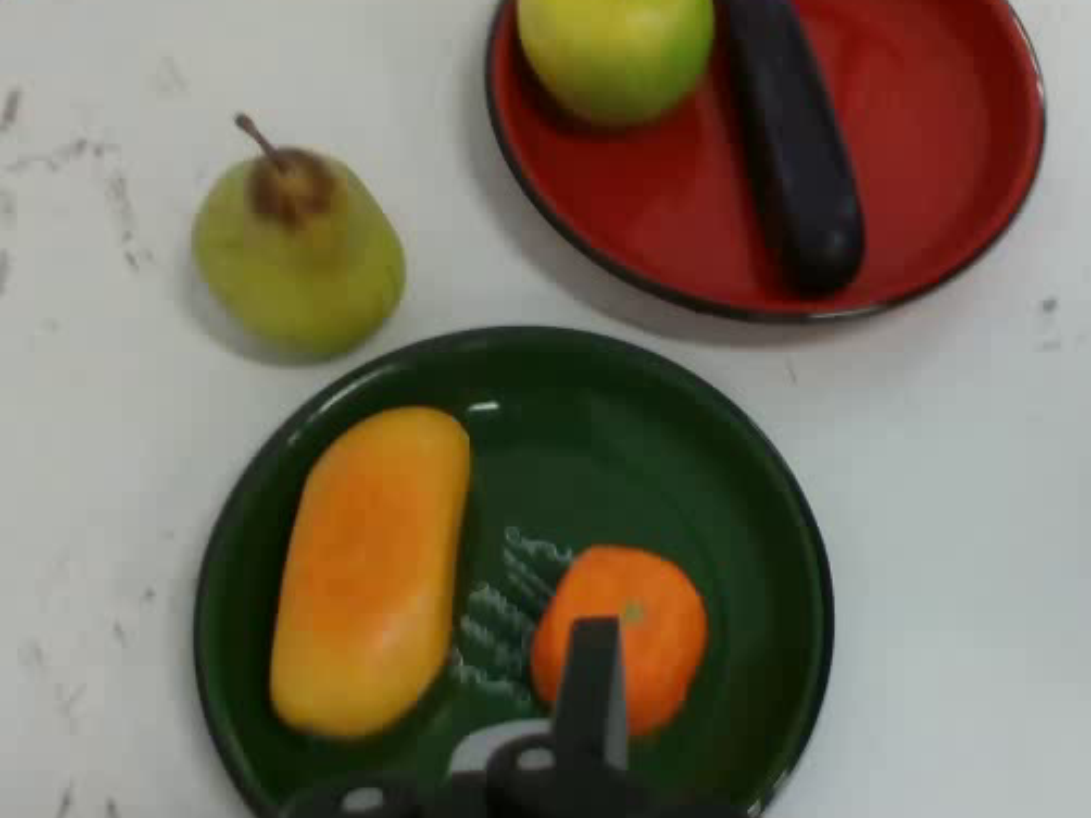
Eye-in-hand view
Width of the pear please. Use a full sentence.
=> The width across the pear works out to 7.7 cm.
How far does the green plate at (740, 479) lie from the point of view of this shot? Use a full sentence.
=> The green plate at (740, 479) appears at a camera distance of 50.1 cm.
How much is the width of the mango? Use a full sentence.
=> The mango measures 5.6 cm across.
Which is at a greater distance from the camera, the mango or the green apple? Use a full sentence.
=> As for the mango and the green apple, the farther away is the green apple.
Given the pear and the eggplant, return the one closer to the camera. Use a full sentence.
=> Of the eggplant and the pear, the one nearer the lens is the pear.
